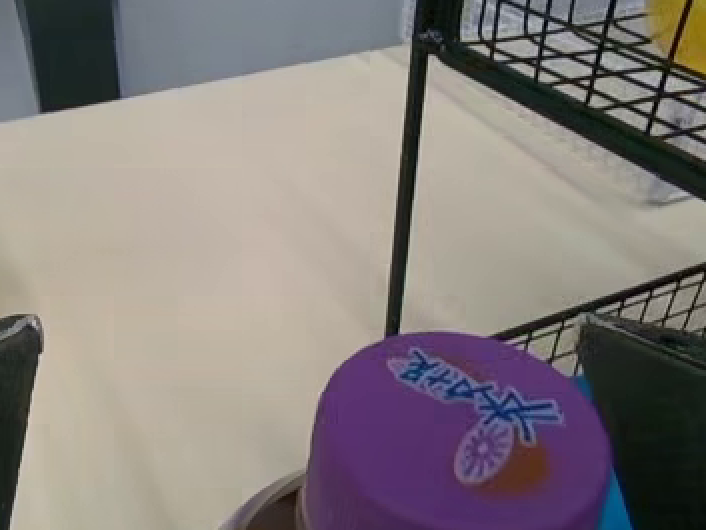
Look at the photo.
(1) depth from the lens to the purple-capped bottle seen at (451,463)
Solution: 2.9 in
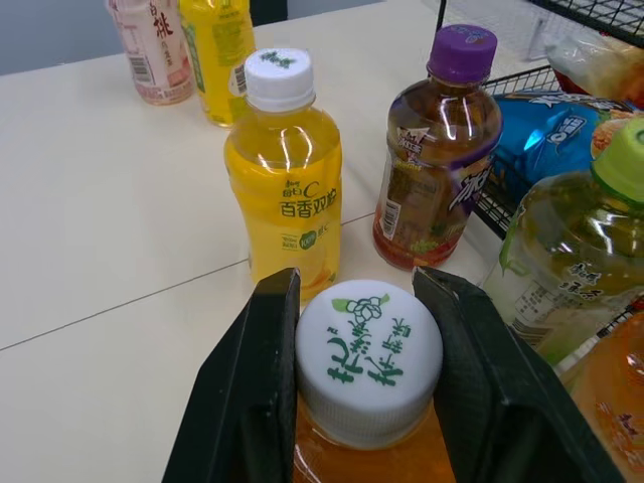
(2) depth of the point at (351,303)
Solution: 3.3 in
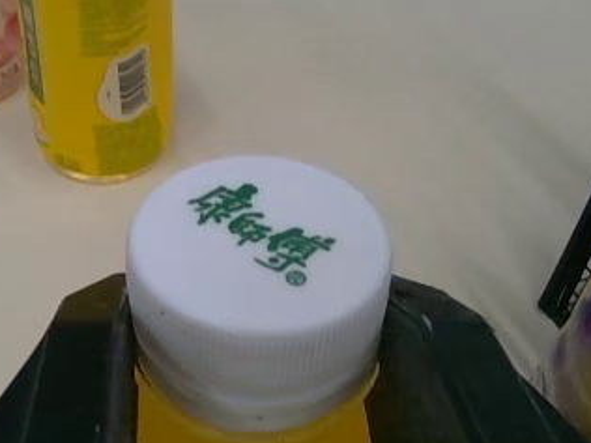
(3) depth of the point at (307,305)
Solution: 3.0 in
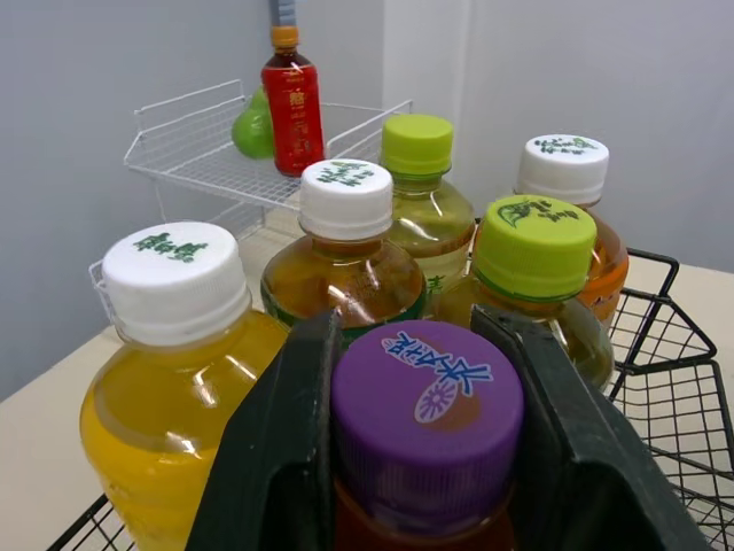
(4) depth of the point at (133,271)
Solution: 4.0 in
